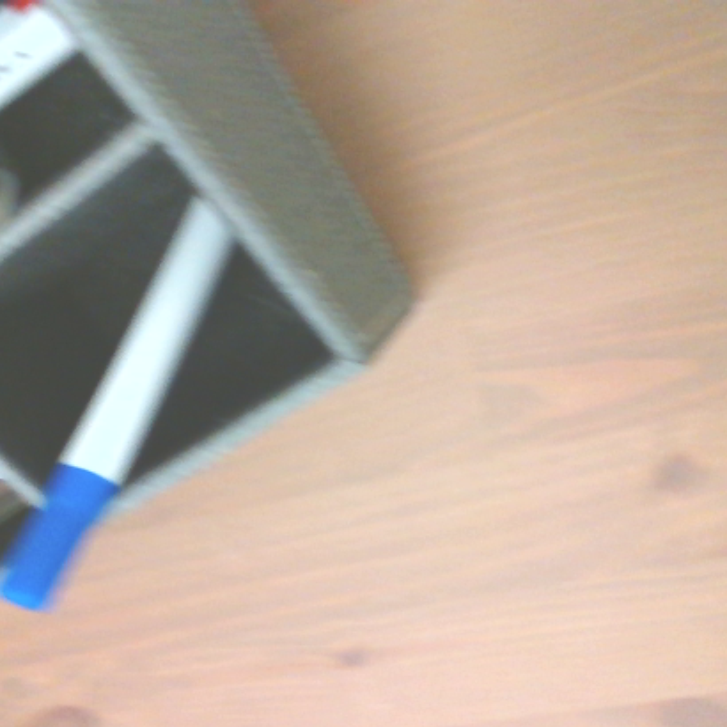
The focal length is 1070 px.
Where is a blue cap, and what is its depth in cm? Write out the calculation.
Position in the image: (80, 495)
Opposite edges: (18, 603), (90, 473)
Size in the image = √((90 - 18)² + (603 - 473)²) = 149 px
Real size ≈ 3.3 cm
Distance = focal length · real size / size in the image = 1070 · 3.3 / 149 = 23.7 cm
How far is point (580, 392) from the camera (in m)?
0.311
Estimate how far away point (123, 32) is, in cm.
21.5
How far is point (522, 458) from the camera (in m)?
0.321
